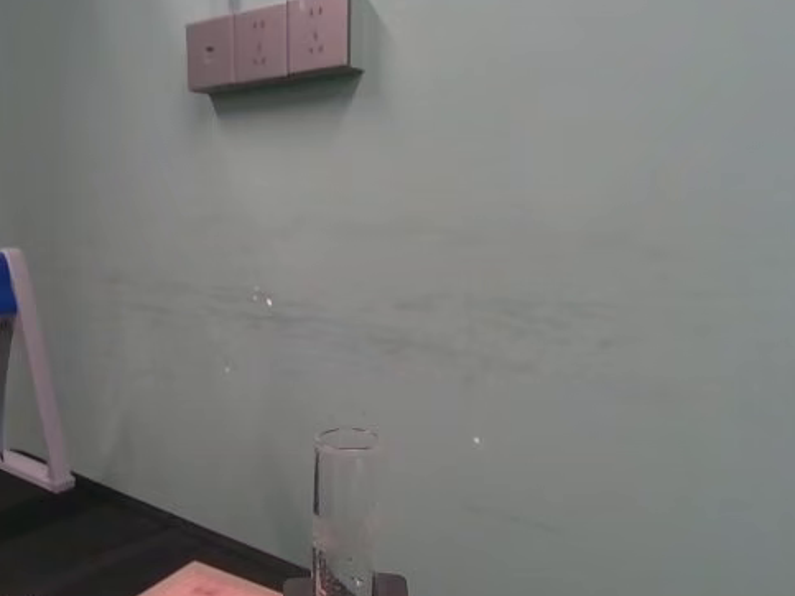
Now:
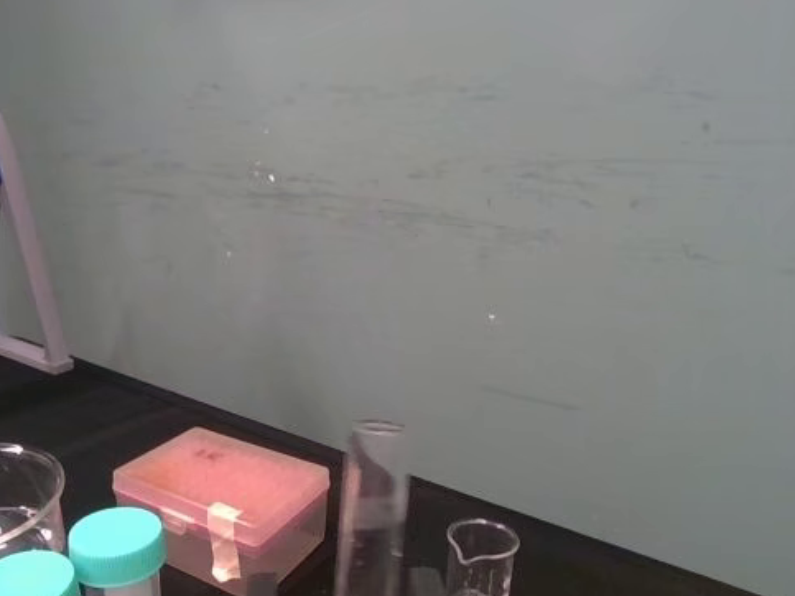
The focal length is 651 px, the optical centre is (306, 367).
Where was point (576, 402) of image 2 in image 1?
[560, 524]
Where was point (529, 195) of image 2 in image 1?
[508, 329]
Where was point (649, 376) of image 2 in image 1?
[627, 501]
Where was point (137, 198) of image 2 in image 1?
[140, 314]
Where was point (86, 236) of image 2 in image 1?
[89, 346]
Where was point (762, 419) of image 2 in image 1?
[736, 546]
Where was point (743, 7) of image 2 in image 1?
[687, 179]
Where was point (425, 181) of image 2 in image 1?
[412, 313]
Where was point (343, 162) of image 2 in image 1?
[335, 291]
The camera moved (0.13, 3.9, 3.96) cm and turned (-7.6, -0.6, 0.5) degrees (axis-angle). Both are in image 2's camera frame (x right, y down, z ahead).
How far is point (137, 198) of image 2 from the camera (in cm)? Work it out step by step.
Same point in image 1: (140, 314)
Lens distortion: small
Without the rotation = (140, 314) rotated by (7.6, 0.6, -0.5) degrees = (143, 227)
Parallax in y = 227 − 198 = 29 px
Pixels from centre = 227 − 367 = -140 px
Depth = (focal length × move down − pixels from centre × move ahead) ÷ parallax = (651 × 3.9 − (-140) × 3.96) ÷ 29 = (2538.9 − (-554.4)) ÷ 29 = 3093.3 ÷ 29 = 106.7 cm
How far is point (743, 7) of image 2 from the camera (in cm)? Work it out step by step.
Same point in image 1: (687, 179)
Lens distortion: small
Without the rotation = (687, 179) rotated by (7.6, 0.6, -0.5) degrees = (713, 76)
Parallax in y = 76 − 7 = 69 px
Pixels from centre = 76 − 367 = -291 px
Depth = (focal length × move down − pixels from centre × move ahead) ÷ parallax = (651 × 3.9 − (-291) × 3.96) ÷ 69 = (2538.9 − (-1152.36)) ÷ 69 = 3691.26 ÷ 69 = 53.5 cm
